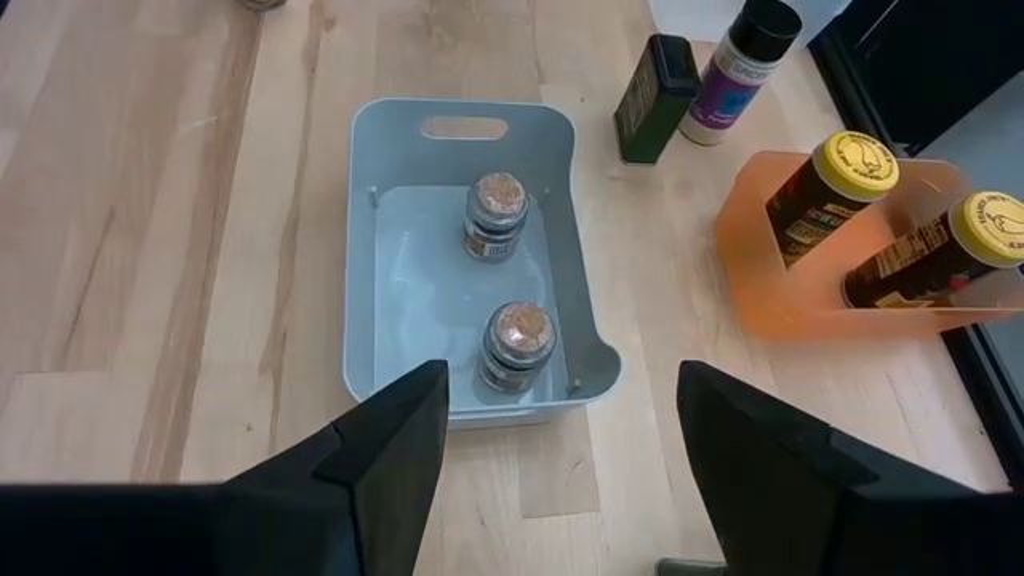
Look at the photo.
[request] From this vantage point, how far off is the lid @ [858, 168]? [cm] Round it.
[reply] 31cm
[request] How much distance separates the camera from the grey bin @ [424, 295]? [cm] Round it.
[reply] 35cm
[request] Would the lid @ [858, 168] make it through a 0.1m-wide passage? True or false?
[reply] true
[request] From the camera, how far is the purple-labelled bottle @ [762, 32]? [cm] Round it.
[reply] 36cm
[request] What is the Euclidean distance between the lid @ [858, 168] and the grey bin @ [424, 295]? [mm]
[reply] 282mm
